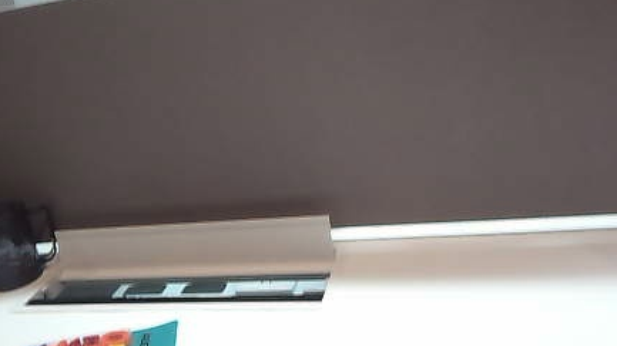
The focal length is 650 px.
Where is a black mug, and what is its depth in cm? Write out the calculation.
Position in the image: (2, 235)
Edge pixels: (2, 202), (28, 282)
Span in pixels = sqrt((28 - 2)**2 + (282 - 202)**2) = 84 px
True span ~ 11.1 cm
Distance = focal length * true span / span in pixels = 650 * 11.1 / 84 = 85.9 cm
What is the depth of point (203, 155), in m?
0.78
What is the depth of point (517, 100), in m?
0.66
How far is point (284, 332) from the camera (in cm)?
62.7
